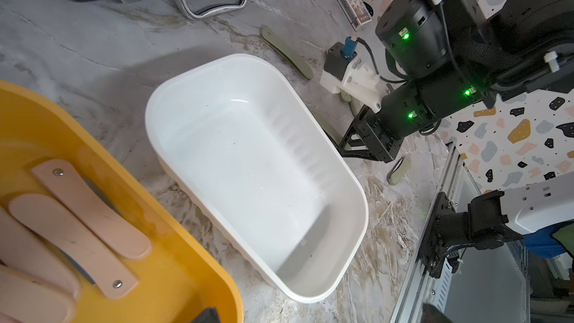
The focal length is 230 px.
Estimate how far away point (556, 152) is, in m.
0.593
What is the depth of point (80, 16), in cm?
22.3
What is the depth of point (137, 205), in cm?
18.3
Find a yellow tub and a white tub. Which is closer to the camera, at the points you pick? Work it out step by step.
Yellow tub: at (222, 294), depth ≈ 19.7 cm
White tub: at (359, 192), depth ≈ 30.8 cm
Compare the depths: 19.7 < 30.8
Closer to the camera: yellow tub
